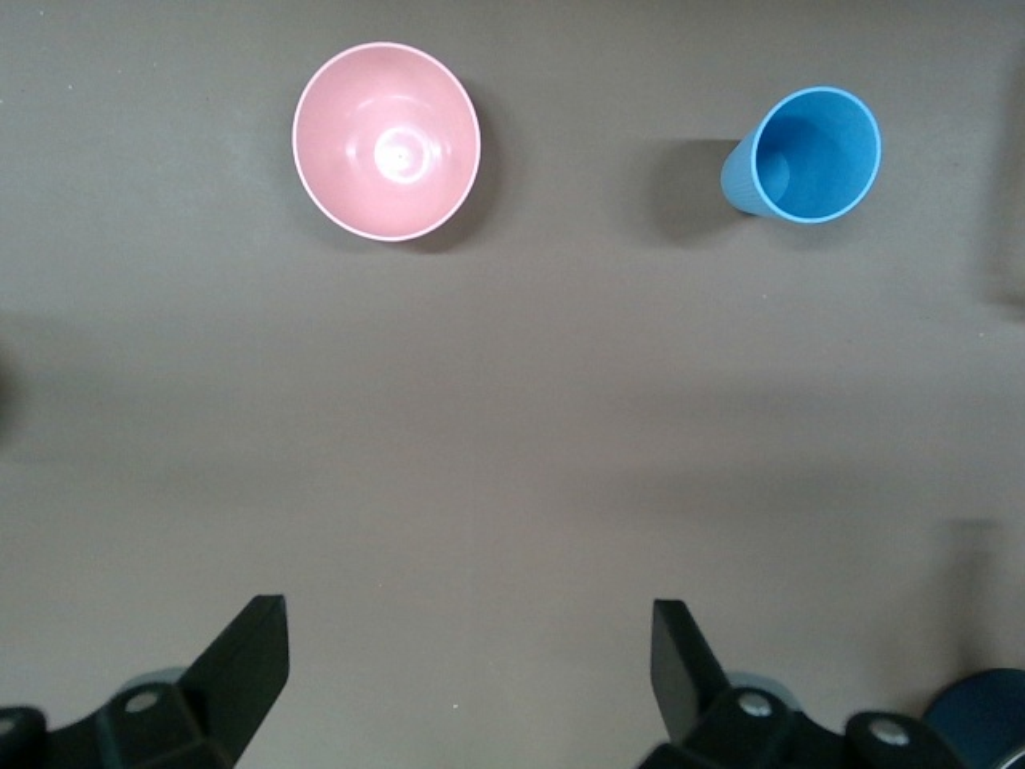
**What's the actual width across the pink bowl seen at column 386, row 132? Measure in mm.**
136 mm.

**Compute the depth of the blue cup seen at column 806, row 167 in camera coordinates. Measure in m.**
0.470 m.

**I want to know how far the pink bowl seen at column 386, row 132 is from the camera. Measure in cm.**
48.1 cm.

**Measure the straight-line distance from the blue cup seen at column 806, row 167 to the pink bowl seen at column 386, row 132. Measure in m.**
0.324 m.

